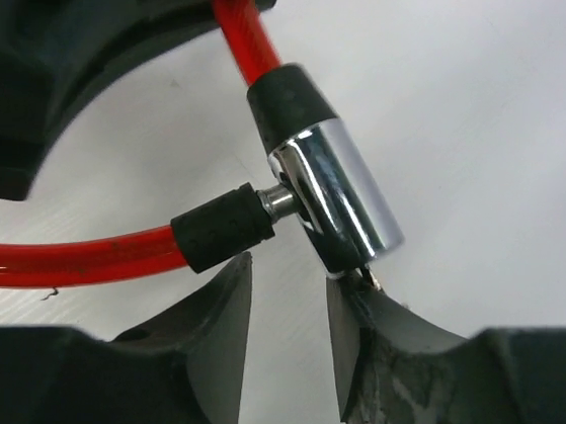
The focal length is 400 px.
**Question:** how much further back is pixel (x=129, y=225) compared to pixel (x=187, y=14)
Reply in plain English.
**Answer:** 4.2in farther.

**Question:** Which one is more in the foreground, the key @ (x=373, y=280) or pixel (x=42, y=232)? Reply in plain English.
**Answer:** Closer: the key @ (x=373, y=280)

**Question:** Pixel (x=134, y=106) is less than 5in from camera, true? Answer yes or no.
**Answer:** No.

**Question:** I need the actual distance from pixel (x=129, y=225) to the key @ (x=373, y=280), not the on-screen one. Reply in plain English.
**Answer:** About 6.2in.

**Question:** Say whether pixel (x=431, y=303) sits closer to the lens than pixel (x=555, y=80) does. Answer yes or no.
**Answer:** Yes.

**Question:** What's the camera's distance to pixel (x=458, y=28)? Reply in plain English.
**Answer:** Its depth is about 12.2in.

